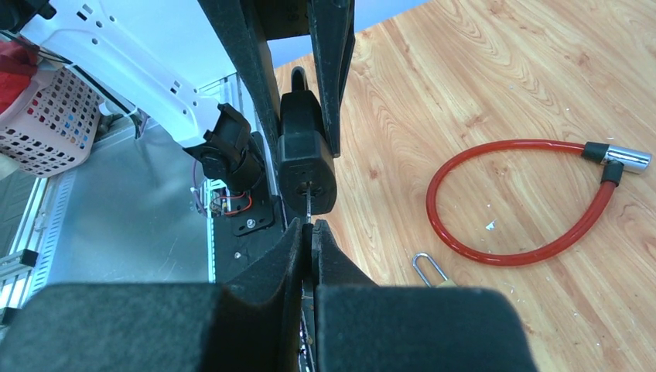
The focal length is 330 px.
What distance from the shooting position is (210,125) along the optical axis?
431 mm

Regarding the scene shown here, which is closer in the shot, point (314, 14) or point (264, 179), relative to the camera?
point (314, 14)

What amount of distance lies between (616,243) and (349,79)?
1.510ft

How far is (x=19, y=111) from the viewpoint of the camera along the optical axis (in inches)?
24.37

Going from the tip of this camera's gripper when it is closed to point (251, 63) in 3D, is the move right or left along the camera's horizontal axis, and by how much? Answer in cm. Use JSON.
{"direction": "left", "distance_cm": 2.8}

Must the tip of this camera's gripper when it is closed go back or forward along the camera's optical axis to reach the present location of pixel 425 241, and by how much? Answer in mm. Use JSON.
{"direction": "forward", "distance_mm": 276}

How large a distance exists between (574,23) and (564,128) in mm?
212

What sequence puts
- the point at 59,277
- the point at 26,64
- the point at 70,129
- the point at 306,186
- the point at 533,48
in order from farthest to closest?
the point at 70,129, the point at 26,64, the point at 59,277, the point at 533,48, the point at 306,186

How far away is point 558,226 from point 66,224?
0.85 meters

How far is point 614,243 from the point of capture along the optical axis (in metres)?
0.36

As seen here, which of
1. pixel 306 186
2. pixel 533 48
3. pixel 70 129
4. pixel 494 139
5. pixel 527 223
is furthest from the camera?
pixel 70 129

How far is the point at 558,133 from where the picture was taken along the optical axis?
442 millimetres

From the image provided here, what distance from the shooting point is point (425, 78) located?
0.57m

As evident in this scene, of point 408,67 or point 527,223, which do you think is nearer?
point 527,223

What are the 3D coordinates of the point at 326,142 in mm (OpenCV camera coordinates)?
(1, -21, 172)

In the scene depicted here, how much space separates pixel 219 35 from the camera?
14.7 cm

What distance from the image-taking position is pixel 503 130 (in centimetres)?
47.0

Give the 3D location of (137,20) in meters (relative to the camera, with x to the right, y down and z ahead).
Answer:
(-0.350, -0.304, 0.614)

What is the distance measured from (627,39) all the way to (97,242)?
3.050 feet

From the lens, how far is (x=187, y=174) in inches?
24.73

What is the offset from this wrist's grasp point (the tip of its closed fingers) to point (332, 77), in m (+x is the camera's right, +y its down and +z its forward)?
(0.009, -0.070, 0.009)

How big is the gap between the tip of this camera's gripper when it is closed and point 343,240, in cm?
32.0

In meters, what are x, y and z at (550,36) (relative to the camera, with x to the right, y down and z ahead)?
(0.362, -0.237, 0.528)

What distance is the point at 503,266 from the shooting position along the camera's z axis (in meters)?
0.38

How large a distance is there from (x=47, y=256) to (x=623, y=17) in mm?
1073

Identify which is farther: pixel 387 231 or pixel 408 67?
pixel 408 67

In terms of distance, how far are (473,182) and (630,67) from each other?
27.6 centimetres
